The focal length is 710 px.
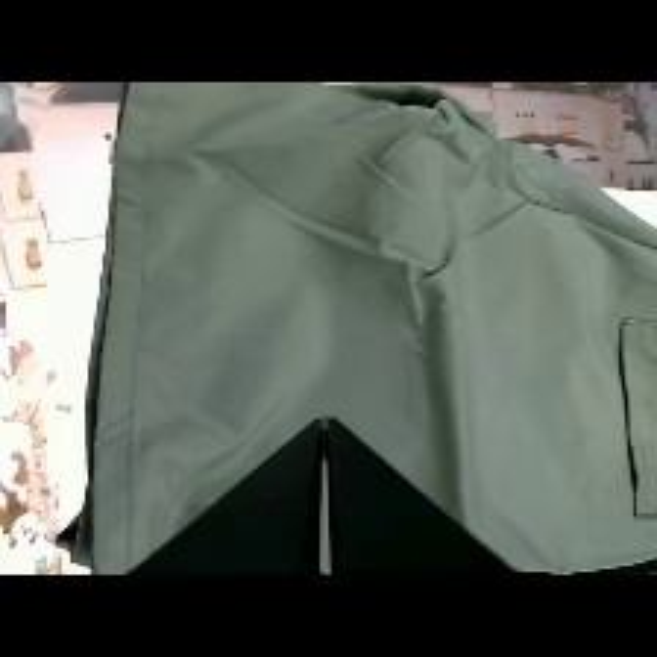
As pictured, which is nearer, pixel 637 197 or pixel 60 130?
pixel 60 130

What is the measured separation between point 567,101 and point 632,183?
0.076 metres

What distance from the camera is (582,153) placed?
49.7 centimetres

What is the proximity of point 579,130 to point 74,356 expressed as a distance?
376 millimetres

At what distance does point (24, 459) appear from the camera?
0.335 meters

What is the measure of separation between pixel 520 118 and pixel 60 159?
0.992 ft

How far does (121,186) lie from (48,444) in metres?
0.133

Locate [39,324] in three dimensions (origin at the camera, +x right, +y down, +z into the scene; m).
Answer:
(-0.132, -0.008, 0.348)

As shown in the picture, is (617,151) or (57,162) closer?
(57,162)

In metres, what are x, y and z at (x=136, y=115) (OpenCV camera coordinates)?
(-0.089, -0.118, 0.369)

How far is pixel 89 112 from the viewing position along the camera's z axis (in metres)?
0.364

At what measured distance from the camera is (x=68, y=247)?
356mm

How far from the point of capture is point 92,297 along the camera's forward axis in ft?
1.174

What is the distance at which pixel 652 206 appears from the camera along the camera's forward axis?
50.3cm

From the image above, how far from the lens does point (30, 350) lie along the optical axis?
34.5 cm

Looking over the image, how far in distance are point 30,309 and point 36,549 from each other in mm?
115

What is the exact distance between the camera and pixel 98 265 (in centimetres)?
36.1

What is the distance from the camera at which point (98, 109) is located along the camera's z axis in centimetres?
36.6

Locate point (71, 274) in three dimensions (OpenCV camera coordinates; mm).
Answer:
(-118, -33, 356)

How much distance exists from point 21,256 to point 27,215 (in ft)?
0.069
